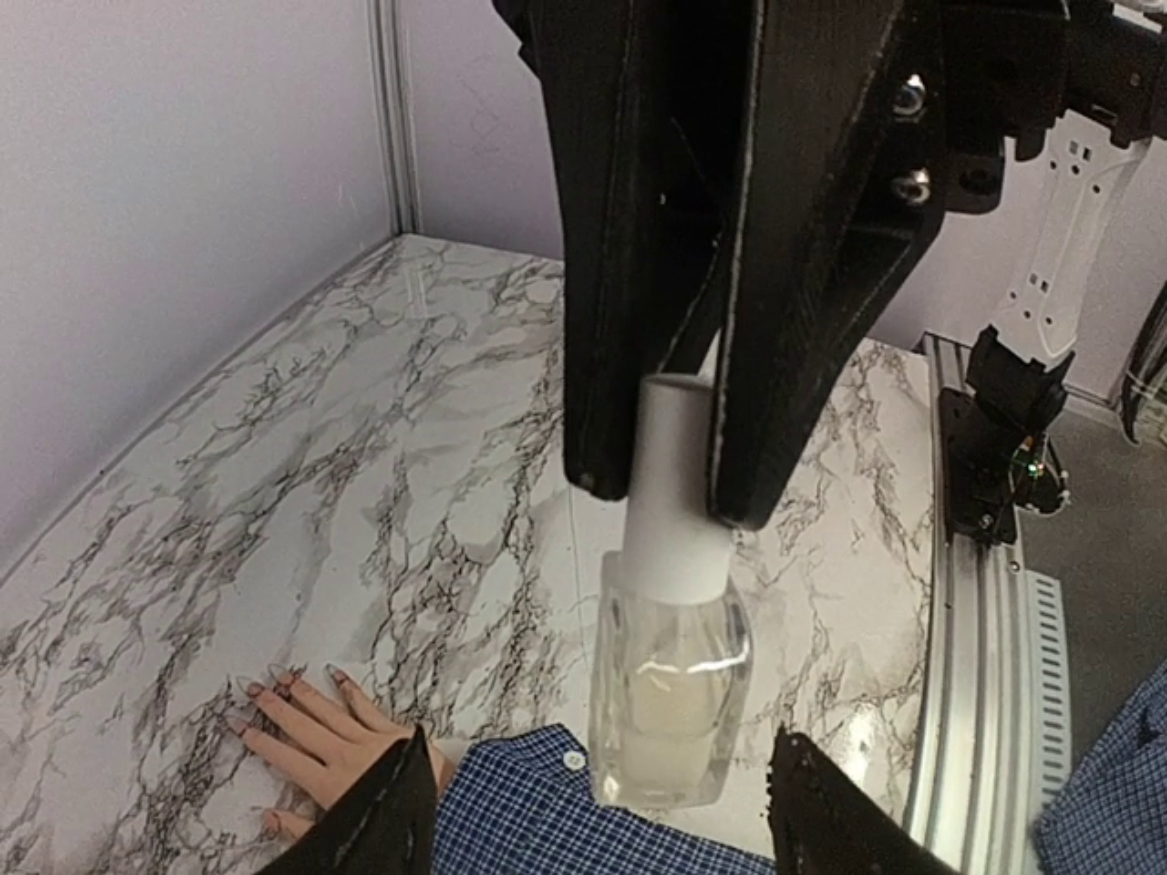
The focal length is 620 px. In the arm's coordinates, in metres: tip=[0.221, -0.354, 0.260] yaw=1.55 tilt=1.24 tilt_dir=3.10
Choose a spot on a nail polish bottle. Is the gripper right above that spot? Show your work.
Nail polish bottle: pixel (671, 693)
Where the gripper would land: (601, 769)
Error right in the picture ≈ 0.010 m
Error up in the picture ≈ 0.007 m
Picture right, in the arm's axes = (cos(yaw), sin(yaw)) = (cos(1.55), sin(1.55)) = (0.021, 1.000)
Picture up, in the arm's axes = (-sin(yaw), cos(yaw)) = (-1.000, 0.021)
Move = error right * picture right + error up * picture up = 0.010 * (0.021, 1.000) + 0.007 * (-1.000, 0.021) = (-0.007, 0.010) m
Target = tip + move = (0.221, -0.354) + (-0.007, 0.010) = (0.214, -0.344) m
Length of the move = sqrt((-0.007)^2 + 0.010^2) = 0.012 m
Lined up (within 0.02 m)? 0.012 < 0.02, so yes
